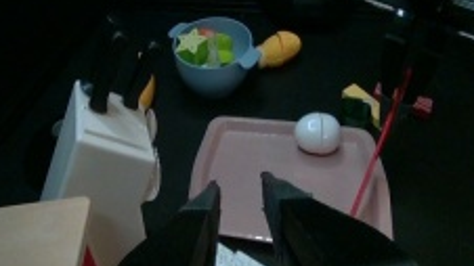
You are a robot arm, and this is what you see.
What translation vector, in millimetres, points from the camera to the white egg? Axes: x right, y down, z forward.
(105, -7, 413)

